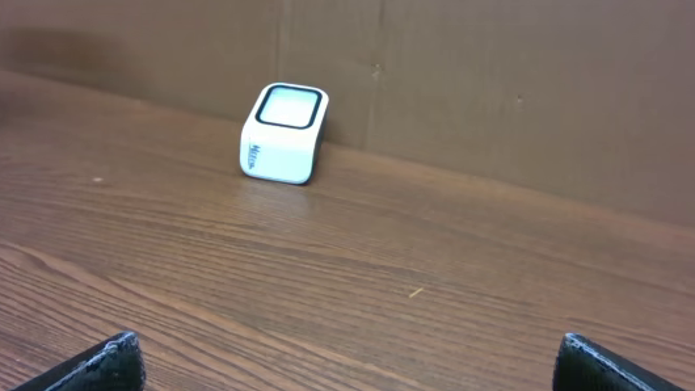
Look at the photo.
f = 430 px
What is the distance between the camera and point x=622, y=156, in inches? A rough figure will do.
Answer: 21 in
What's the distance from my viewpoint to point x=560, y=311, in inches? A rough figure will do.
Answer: 15 in
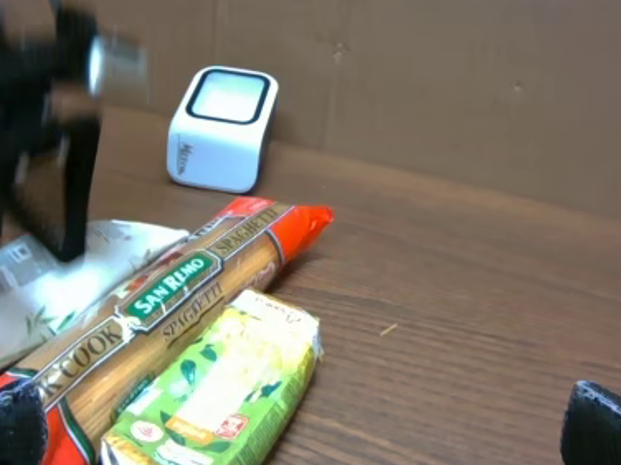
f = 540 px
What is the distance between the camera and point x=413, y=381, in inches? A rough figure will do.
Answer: 13 in
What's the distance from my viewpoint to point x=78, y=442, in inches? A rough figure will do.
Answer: 9 in
